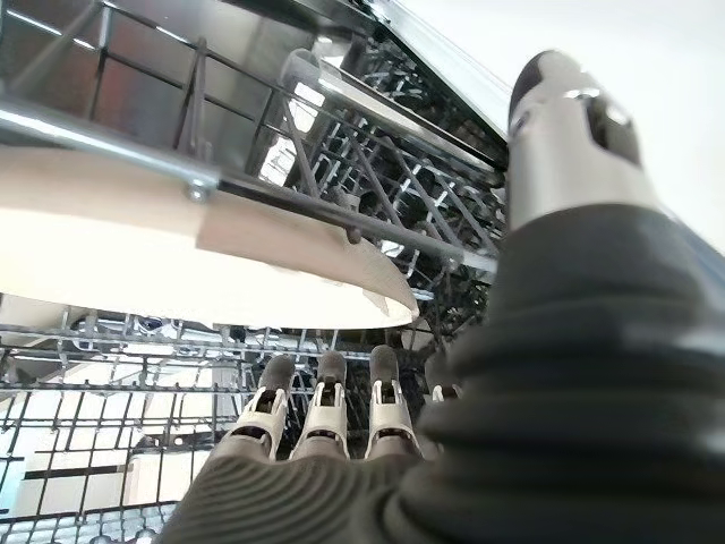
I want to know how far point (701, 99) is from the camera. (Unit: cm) 12.1
